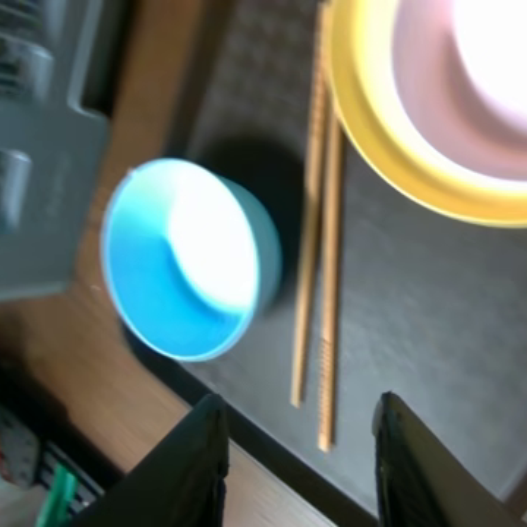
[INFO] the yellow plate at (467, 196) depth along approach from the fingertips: 15.3 cm
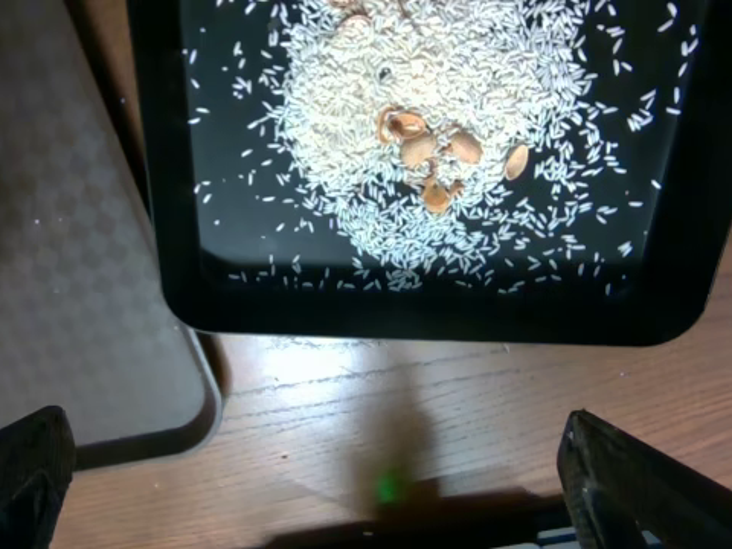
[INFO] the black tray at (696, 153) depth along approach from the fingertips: 17.2 cm
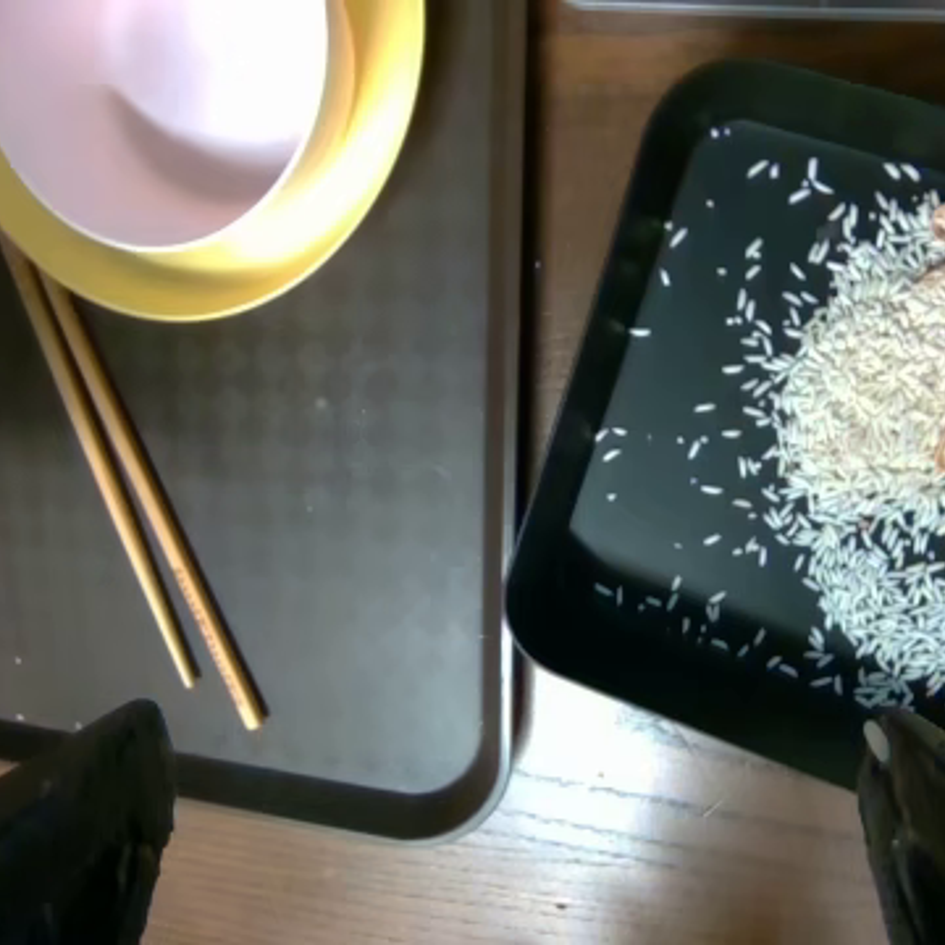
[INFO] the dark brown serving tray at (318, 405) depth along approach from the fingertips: 22.1 cm
